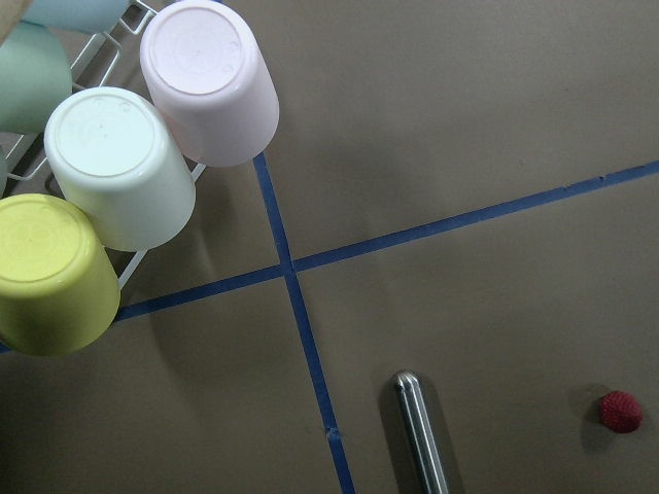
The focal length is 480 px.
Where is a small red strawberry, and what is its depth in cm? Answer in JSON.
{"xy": [621, 414], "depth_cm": 35.6}
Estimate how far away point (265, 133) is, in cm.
29.0
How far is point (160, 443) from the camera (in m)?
0.37
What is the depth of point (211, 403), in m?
0.38
